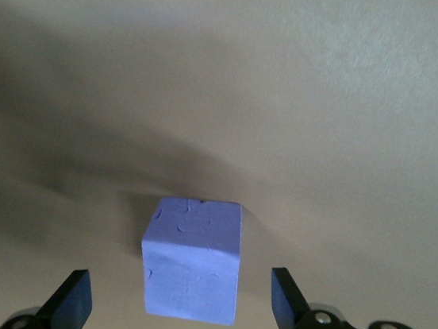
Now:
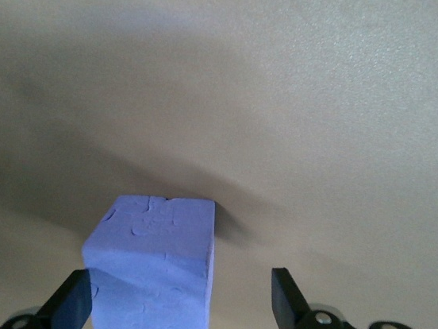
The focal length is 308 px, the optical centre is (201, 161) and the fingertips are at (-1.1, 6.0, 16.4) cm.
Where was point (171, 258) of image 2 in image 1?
[211, 250]
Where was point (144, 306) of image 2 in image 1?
[187, 287]
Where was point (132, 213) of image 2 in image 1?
[176, 213]
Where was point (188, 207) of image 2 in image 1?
[220, 209]
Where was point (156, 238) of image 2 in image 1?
[198, 235]
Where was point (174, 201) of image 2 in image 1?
[208, 204]
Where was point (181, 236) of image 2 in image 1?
[217, 233]
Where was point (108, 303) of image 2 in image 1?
[158, 284]
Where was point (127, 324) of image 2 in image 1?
[172, 301]
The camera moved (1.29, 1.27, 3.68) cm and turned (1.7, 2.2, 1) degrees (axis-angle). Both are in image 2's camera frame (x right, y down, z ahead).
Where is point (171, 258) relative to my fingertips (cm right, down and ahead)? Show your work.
Same point in image 1: (211, 250)
Lens distortion: small
With the camera's turn undone = (211, 250) rotated by (-1.7, -2.2, -1) degrees = (201, 260)
Disparity in x = 201 − 171 = 30 px
Pixels from centre = 201 − 201 = 0 px
Depth = (focal length × move right − pixels from centre × move ahead) / disparity = (308 × 1.29 − 0 × 3.68) / 30 = (397.32 − 0) / 30 = 397.32 / 30 = 13.2 cm
Right of the camera = (x − centre x) × depth / focal length = (171 − 201) × 13.2 / 308 = -1.3 cm
Down from the camera = (y − centre y) × depth / focal length = (258 − 161) × 13.2 / 308 = 4.2 cm
From the fingertips = (right, down, depth) − fingertips = (-1.3, 4.2, 13.2) − (-1.1, 6.0, 16.4) = (-0.2, -1.8, -3.2) cm
Would closing now pinch that exact spot? no
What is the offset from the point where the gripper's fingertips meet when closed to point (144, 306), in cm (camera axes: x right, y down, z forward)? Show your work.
Same point in image 1: (187, 287)
Lens distortion: small
With the camera's turn undone = (187, 287) rotated by (-1.7, -2.2, -1) degrees = (177, 298)
Disparity in x = 177 − 144 = 33 px
Pixels from centre = 177 − 201 = -24 px
Depth = (focal length × move right − pixels from centre × move ahead) / disparity = (308 × 1.29 − (-24) × 3.68) / 33 = (397.32 − (-88.32)) / 33 = 485.64 / 33 = 14.7 cm
Right of the camera = (x − centre x) × depth / focal length = (144 − 201) × 14.7 / 308 = -2.7 cm
Down from the camera = (y − centre y) × depth / focal length = (306 − 161) × 14.7 / 308 = 6.9 cm
From the fingertips = (right, down, depth) − fingertips = (-2.7, 6.9, 14.7) − (-1.1, 6.0, 16.4) = (-1.6, 0.9, -1.7) cm
Would closing now pinch that exact spot? yes
